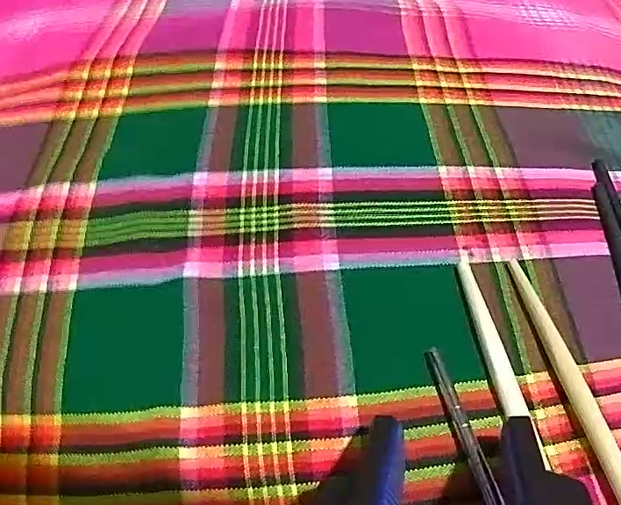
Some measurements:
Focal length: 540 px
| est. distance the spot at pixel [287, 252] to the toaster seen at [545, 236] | can't see any toaster |
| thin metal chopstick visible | yes |
